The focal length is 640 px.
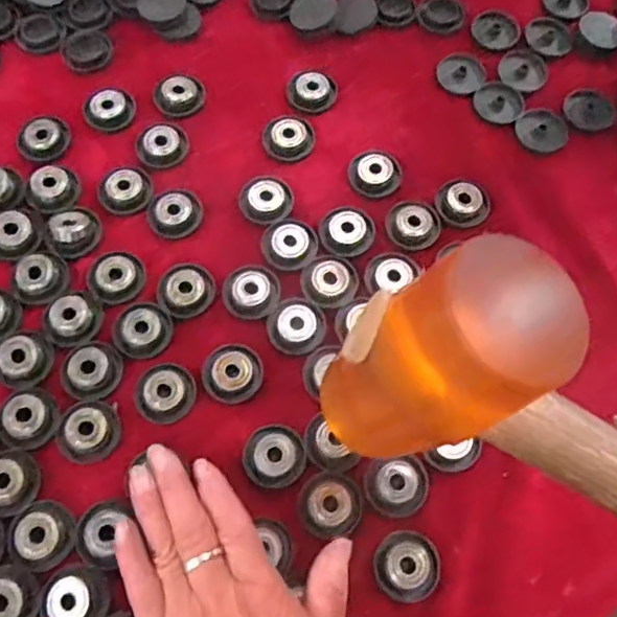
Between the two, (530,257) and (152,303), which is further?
(152,303)

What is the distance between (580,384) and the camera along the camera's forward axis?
396 mm

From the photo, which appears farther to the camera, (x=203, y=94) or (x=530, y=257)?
(x=203, y=94)

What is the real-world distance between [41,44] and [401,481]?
1.222 feet

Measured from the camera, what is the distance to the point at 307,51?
437 millimetres

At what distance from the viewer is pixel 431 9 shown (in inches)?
17.84

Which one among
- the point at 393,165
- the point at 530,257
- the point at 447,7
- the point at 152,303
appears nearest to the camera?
the point at 530,257

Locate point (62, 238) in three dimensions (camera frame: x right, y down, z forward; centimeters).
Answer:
(-14.5, -4.1, 37.3)

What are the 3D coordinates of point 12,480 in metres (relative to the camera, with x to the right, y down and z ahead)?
(-0.153, 0.089, 0.328)

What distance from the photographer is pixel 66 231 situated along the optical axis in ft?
1.224

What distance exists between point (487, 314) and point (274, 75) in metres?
0.301

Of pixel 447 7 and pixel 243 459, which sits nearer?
pixel 243 459

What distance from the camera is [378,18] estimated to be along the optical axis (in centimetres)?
44.7

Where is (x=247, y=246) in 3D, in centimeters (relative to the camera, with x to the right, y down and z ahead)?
(-3.7, -3.8, 38.5)

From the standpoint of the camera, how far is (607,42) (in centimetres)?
44.4

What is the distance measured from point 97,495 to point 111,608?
0.055 meters

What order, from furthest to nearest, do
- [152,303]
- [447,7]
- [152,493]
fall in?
[447,7] → [152,303] → [152,493]

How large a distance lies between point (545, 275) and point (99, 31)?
37.4 cm

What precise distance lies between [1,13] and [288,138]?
8.79 inches

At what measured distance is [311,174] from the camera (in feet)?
1.332

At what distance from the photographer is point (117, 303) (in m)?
0.371

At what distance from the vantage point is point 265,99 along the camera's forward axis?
0.426 m

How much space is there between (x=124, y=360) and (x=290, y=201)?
0.140 m
